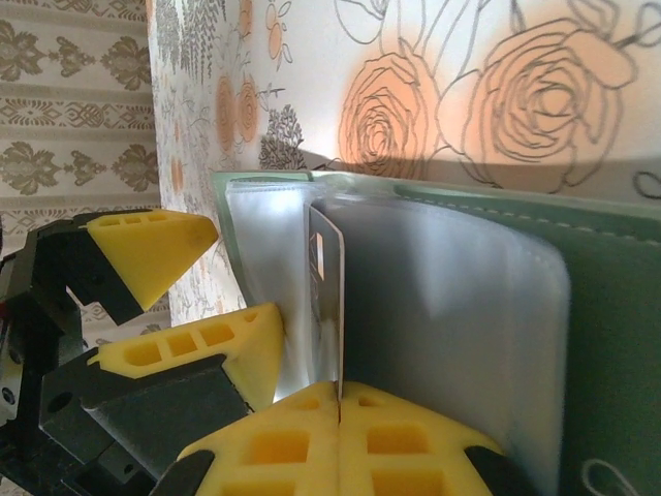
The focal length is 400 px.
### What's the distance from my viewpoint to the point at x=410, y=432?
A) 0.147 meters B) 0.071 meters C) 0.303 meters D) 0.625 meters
B)

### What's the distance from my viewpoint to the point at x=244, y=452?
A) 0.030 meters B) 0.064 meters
B)

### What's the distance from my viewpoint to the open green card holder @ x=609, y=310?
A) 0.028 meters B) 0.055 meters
B)

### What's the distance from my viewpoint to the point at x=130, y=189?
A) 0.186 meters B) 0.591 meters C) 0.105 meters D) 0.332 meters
B)

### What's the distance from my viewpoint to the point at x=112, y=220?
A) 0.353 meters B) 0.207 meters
B)

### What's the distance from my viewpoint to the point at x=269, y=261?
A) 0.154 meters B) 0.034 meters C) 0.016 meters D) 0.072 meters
A)

